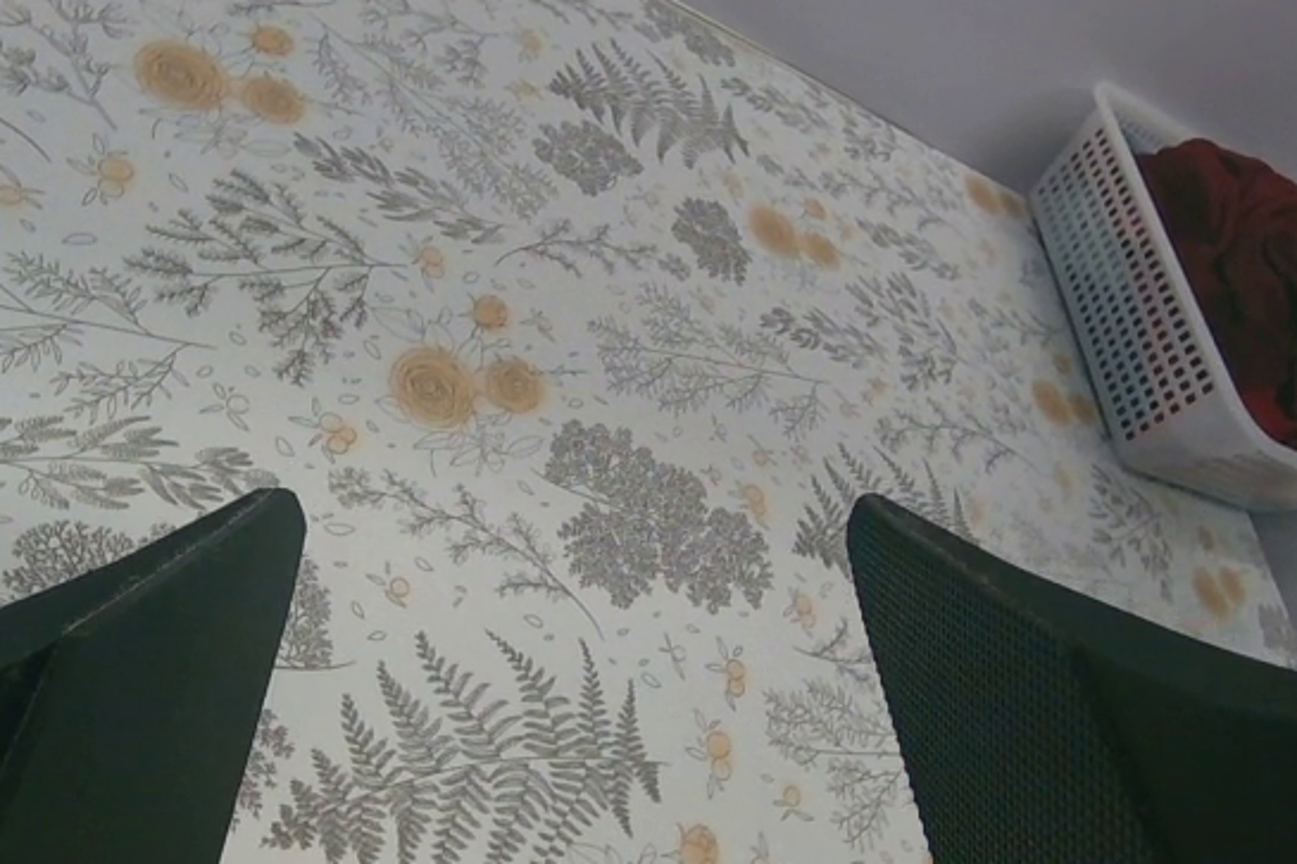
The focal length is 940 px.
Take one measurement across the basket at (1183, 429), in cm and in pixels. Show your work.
Actual span ≈ 32.8 cm
Opposite edges: (1065, 151), (1288, 508)
Apparent span = √((1288 − 1065)² + (508 − 151)²) = 421 px
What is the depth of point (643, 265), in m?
0.519
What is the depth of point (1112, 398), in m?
0.704
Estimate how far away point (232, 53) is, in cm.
43.9
